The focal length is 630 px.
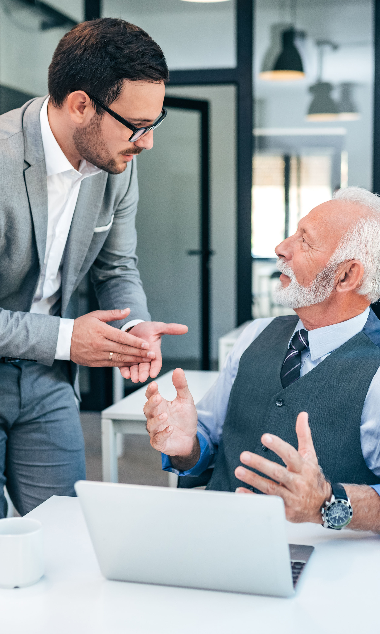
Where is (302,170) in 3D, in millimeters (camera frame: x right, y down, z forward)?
(801, -1045, 4477)

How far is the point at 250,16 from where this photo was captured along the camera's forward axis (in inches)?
167

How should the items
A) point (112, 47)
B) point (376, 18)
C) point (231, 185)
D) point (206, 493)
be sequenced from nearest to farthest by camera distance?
1. point (206, 493)
2. point (112, 47)
3. point (376, 18)
4. point (231, 185)

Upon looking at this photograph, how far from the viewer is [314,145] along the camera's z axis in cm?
437

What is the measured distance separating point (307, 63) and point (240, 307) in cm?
174

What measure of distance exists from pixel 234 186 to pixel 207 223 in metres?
1.76

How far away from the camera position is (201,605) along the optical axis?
2.90ft

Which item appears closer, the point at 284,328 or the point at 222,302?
the point at 284,328

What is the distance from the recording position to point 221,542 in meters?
0.84

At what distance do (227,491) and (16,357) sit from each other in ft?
2.00

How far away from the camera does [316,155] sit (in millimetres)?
4387

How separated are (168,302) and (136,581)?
177 inches

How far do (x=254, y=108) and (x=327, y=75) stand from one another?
0.53 meters

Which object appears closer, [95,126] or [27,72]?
[95,126]

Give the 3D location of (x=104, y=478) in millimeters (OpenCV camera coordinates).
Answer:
(-297, 562, 2184)

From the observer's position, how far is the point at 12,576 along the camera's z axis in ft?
3.01

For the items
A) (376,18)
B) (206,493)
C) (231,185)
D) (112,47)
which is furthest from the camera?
(231,185)

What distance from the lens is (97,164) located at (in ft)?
5.05

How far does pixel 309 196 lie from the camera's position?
450 cm

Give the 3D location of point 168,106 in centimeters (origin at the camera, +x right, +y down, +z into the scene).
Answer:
(-16, -162, 480)

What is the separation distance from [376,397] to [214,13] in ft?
12.4

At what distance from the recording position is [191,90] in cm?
698

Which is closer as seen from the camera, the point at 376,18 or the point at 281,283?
the point at 281,283
